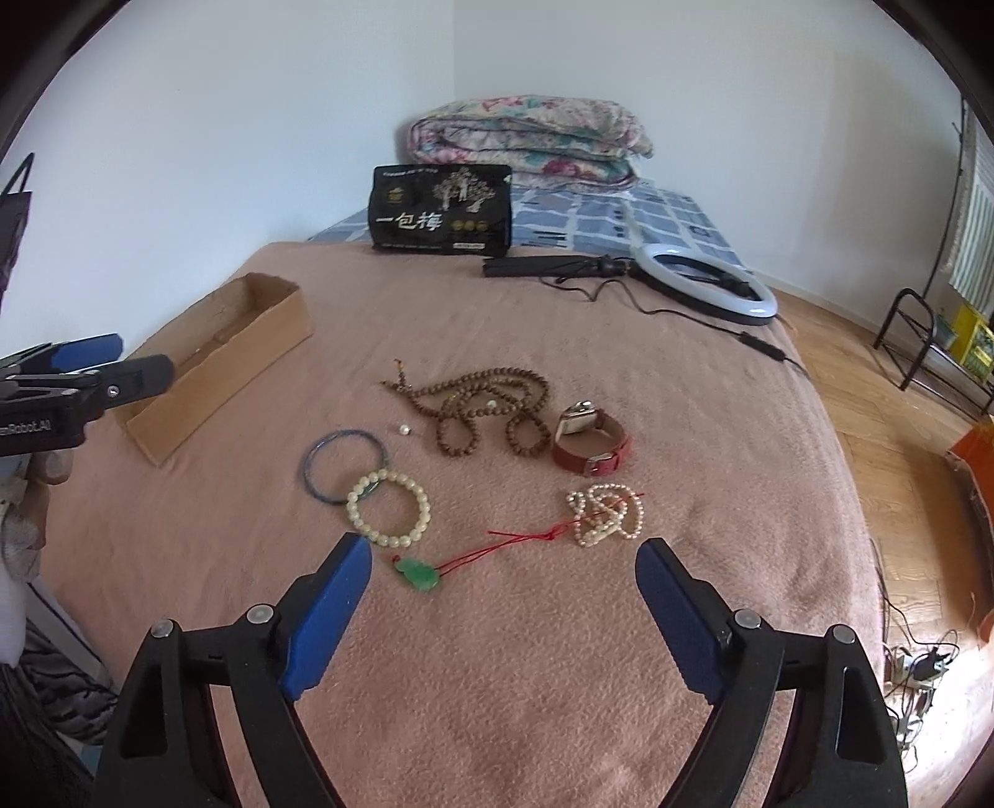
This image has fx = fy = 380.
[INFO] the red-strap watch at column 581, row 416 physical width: 0.060 m.
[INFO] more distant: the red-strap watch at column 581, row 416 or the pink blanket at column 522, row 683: The red-strap watch.
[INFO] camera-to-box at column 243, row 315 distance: 0.448 m.
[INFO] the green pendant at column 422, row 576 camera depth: 0.224 m.
